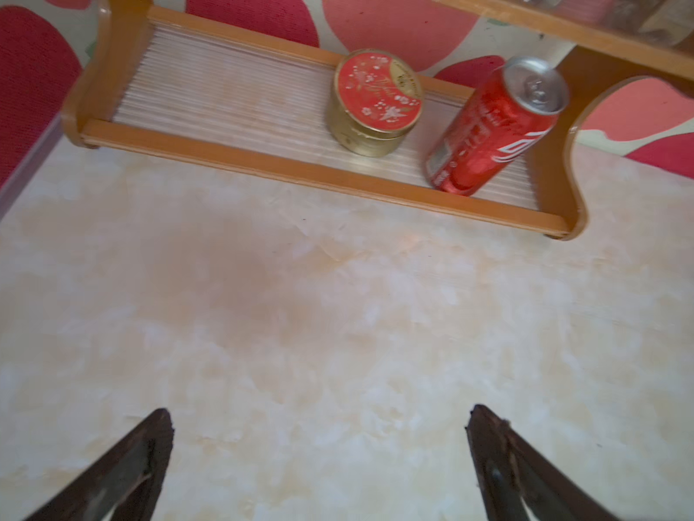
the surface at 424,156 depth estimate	34.8 cm
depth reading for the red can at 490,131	24.8 cm
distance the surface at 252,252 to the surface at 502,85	23.1 cm
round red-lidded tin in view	YES
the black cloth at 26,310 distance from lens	Not in view
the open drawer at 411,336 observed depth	Open drawer not found
